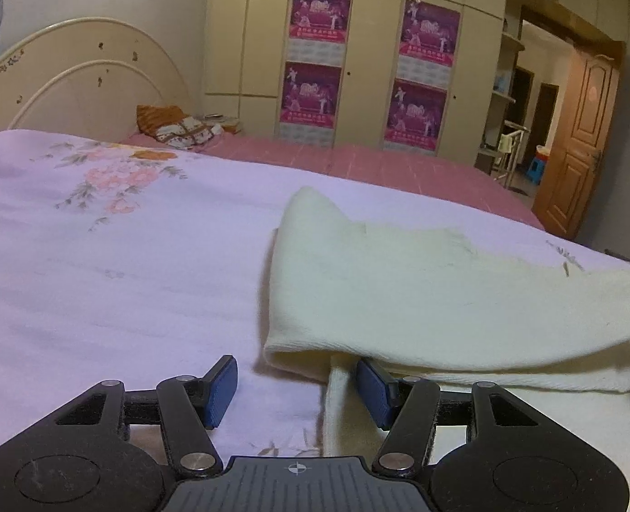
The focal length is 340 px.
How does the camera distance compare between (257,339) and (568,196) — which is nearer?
(257,339)

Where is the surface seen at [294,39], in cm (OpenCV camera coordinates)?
(-12.9, -154.9, 208.1)

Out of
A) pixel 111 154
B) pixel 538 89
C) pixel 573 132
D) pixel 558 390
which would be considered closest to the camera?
pixel 558 390

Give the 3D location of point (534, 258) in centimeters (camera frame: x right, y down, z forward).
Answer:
(23.3, -0.2, 30.9)

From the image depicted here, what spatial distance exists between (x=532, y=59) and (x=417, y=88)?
464.4cm

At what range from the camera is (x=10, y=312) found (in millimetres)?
156

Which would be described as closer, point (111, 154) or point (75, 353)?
point (75, 353)

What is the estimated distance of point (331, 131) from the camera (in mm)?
2404

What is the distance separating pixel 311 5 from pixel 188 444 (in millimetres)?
2613

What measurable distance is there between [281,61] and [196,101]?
68.2cm

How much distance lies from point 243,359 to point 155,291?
0.279ft

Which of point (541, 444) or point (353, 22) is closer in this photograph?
point (541, 444)

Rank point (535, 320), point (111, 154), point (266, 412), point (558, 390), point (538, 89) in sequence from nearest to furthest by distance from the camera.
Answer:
point (266, 412) → point (558, 390) → point (535, 320) → point (111, 154) → point (538, 89)

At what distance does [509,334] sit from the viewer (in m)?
0.179

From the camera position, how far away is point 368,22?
1969mm

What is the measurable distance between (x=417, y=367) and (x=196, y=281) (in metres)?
0.146

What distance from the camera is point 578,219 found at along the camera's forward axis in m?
2.332

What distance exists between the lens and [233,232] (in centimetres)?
26.8

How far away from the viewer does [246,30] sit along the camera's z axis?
6.748ft

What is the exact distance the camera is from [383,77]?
7.118 ft

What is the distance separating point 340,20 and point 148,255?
2436 millimetres

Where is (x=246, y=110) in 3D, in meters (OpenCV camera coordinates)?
(-0.501, -1.100, 2.369)

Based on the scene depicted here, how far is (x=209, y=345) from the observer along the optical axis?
17.4 centimetres
